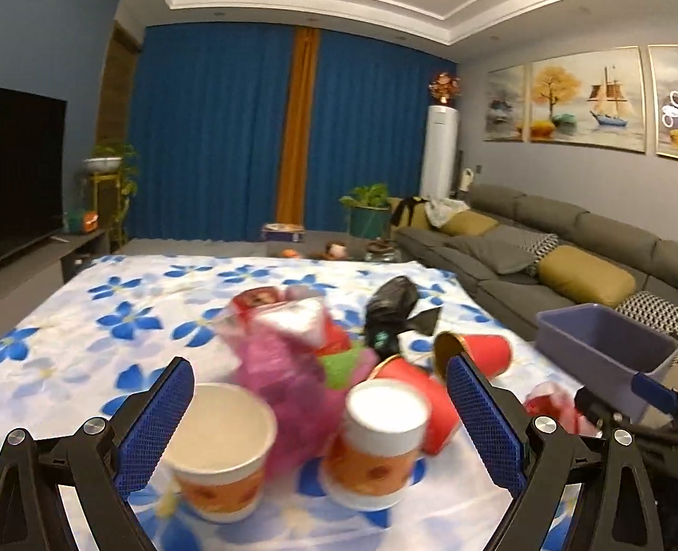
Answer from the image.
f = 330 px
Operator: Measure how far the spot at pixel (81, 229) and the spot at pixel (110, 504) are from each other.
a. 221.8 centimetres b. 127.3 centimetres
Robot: a
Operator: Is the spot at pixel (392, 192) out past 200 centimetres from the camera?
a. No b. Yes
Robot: b
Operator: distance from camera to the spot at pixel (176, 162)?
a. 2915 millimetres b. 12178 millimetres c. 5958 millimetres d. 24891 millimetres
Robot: a
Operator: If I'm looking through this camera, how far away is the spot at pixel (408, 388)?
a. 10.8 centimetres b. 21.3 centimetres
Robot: b
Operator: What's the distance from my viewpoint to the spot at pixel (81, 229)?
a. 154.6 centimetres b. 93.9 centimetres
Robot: a
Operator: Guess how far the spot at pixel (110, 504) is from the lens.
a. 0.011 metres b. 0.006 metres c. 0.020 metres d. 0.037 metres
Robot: d
